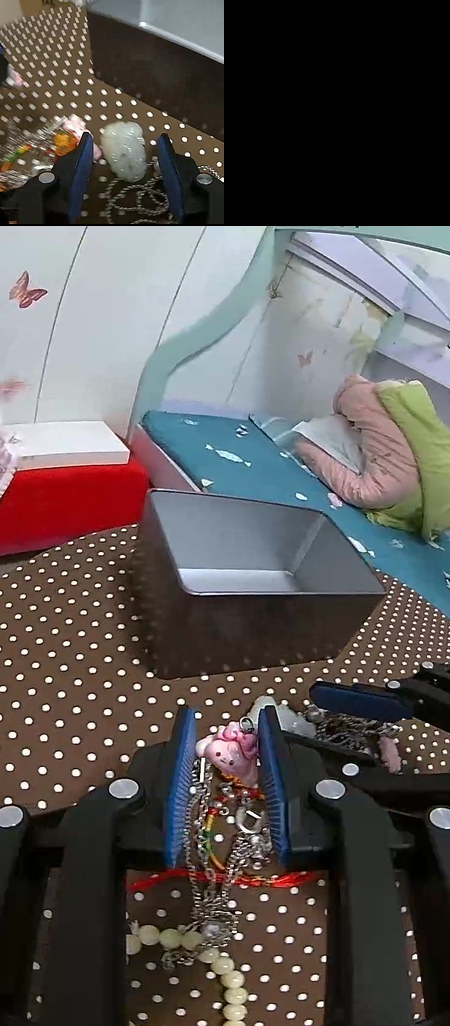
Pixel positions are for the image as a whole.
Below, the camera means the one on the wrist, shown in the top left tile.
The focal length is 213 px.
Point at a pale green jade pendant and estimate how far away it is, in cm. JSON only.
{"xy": [126, 154], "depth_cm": 11.8}
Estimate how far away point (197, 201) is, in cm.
6.8
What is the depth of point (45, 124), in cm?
15.3
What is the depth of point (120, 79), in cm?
16.5
